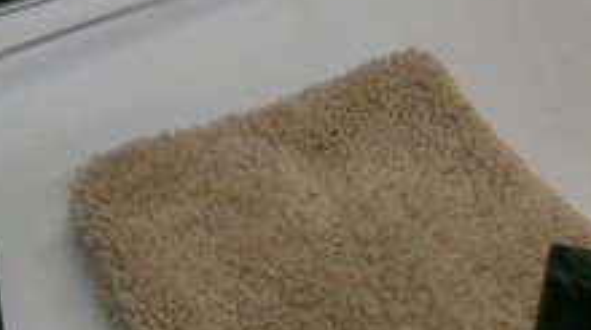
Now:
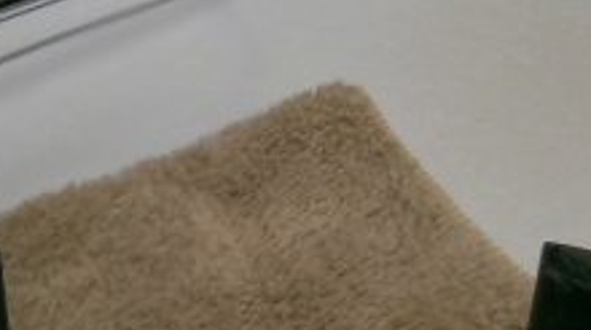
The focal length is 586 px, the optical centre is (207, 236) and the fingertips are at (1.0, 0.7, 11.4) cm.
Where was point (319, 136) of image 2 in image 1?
[395, 98]
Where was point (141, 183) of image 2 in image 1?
[231, 134]
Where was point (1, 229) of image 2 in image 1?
[107, 166]
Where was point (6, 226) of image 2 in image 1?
[111, 164]
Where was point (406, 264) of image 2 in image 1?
[485, 215]
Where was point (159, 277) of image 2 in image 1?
[257, 217]
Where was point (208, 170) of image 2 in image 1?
[292, 125]
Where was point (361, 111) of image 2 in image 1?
[434, 76]
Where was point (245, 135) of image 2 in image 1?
[327, 94]
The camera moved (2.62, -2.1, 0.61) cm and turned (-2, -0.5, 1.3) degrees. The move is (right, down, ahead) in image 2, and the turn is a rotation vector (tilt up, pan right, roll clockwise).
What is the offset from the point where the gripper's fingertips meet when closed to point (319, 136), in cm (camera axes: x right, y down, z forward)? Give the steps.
Same point in image 1: (395, 98)
Lens distortion: small
Without the rotation = (395, 98) rotated by (2, 0.5, -1.3) degrees = (399, 71)
Parallax in x = 399 - 319 = 80 px
Pixels from centre = 399 - 207 = 192 px
Depth = (focal length * move right - pixels from centre * move ahead) / parallax = (586 * 2.62 - 192 * 0.61) / 80 = (1535.32 - 117.12) / 80 = 1418.2 / 80 = 17.7 cm
Right of the camera = (x - centre x) * depth / focal length = (319 - 207) * 17.7 / 586 = 3.4 cm
Down from the camera = (y - centre y) * depth / focal length = (136 - 236) * 17.7 / 586 = -3.0 cm
From the fingertips = (right, down, depth) - fingertips = (3.4, -3.0, 17.7) - (1.0, 0.7, 11.4) = (2.4, -3.7, 6.3) cm
Would the fingertips close on that exact spot? no
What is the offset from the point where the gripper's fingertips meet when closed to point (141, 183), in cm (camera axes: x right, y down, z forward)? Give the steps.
Same point in image 1: (231, 134)
Lens distortion: small
Without the rotation = (231, 134) rotated by (2, 0.5, -1.3) degrees = (234, 112)
Parallax in x = 234 - 141 = 93 px
Pixels from centre = 234 - 207 = 27 px
Depth = (focal length * move right - pixels from centre * move ahead) / parallax = (586 * 2.62 - 27 * 0.61) / 93 = (1535.32 - 16.47) / 93 = 1518.85 / 93 = 16.3 cm
Right of the camera = (x - centre x) * depth / focal length = (141 - 207) * 16.3 / 586 = -1.8 cm
Down from the camera = (y - centre y) * depth / focal length = (183 - 236) * 16.3 / 586 = -1.5 cm
From the fingertips = (right, down, depth) - fingertips = (-1.8, -1.5, 16.3) - (1.0, 0.7, 11.4) = (-2.8, -2.2, 4.9) cm
Would the fingertips close on that exact spot? no
